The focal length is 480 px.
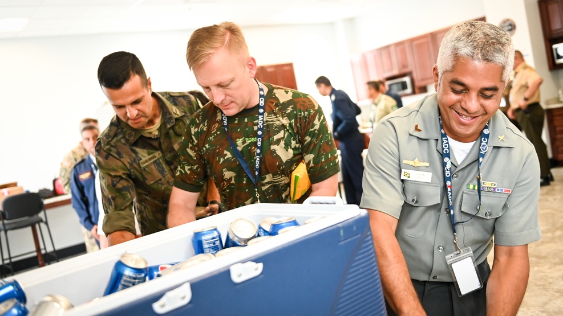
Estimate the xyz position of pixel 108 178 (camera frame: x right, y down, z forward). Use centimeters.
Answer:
(-70, 8, 195)

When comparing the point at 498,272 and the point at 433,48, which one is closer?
the point at 498,272

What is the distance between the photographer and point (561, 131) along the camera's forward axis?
6.82 meters

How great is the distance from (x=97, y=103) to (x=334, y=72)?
5.33m

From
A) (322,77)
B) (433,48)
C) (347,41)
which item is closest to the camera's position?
(322,77)

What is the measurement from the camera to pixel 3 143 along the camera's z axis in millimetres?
7337

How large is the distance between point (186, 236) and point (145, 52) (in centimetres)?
809

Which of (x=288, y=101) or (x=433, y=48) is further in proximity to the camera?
(x=433, y=48)

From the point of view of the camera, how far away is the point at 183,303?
0.73 meters

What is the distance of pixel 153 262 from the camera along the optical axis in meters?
1.10

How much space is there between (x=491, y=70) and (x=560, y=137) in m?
6.53

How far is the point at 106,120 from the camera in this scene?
4663mm

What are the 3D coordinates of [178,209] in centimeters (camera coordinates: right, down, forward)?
(-36, 18, 171)

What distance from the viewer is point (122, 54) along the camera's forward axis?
6.24 feet

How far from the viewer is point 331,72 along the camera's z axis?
11007 mm

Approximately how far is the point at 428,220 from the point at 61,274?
1061mm

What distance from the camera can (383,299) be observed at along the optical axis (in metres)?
0.94

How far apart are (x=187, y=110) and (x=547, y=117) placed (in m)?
6.43

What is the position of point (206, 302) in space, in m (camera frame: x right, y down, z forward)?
(-0.12, 0.23, 0.76)

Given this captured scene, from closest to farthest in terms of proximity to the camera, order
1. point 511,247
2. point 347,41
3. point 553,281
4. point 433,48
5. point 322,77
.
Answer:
point 511,247 < point 553,281 < point 322,77 < point 433,48 < point 347,41

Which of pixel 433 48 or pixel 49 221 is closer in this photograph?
pixel 49 221

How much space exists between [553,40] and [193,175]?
702 cm

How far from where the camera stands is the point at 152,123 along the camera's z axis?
6.63ft
